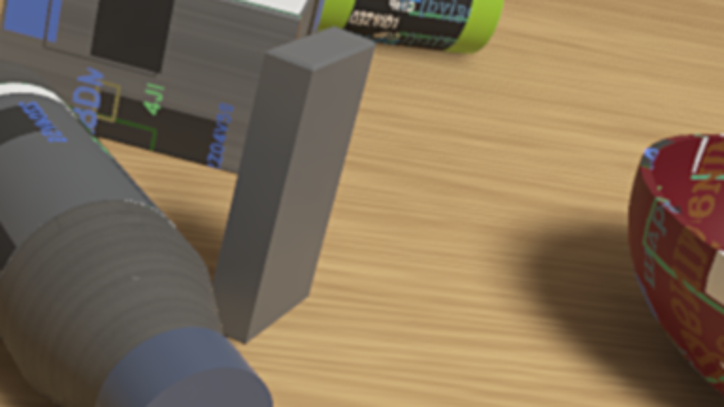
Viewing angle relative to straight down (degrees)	67 degrees
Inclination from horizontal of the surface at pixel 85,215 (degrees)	18 degrees
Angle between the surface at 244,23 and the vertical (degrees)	0 degrees
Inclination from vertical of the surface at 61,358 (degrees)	4 degrees
